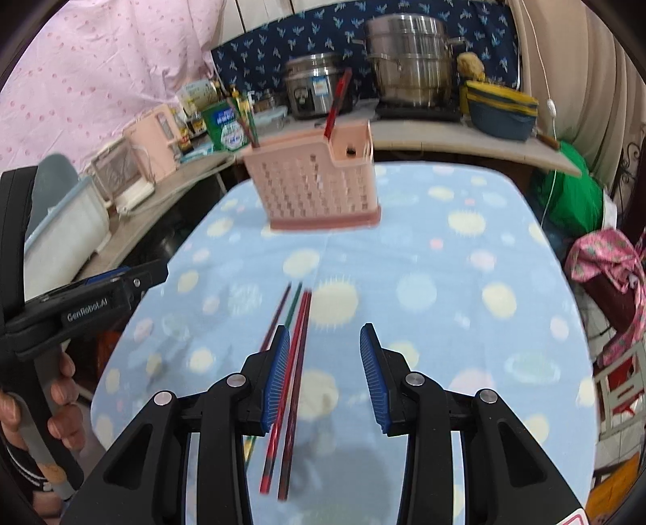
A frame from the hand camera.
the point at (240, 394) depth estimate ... 70 mm
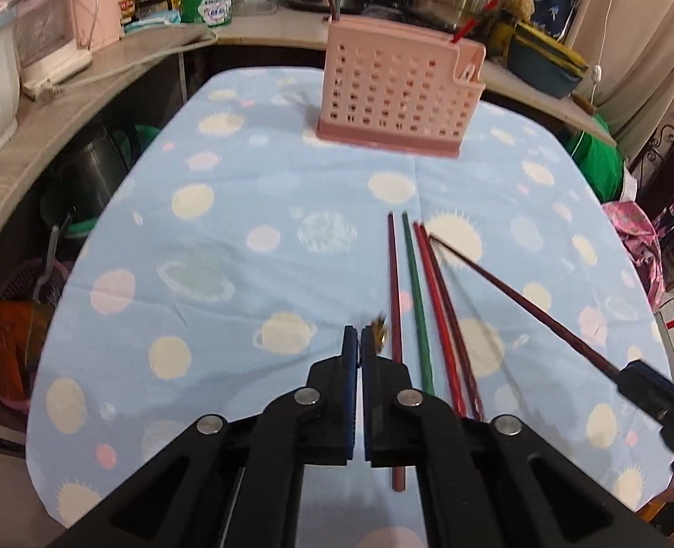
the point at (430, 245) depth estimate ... 280 mm
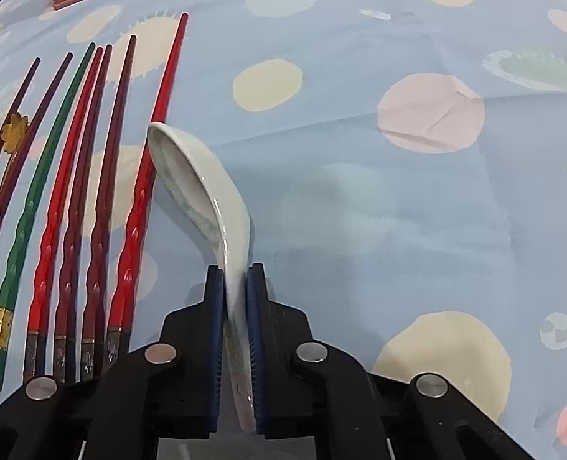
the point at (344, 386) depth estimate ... 68 mm
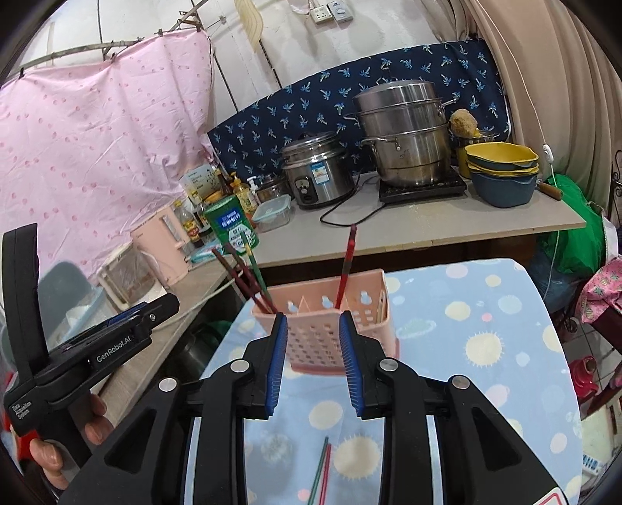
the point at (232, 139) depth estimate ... 1109 mm
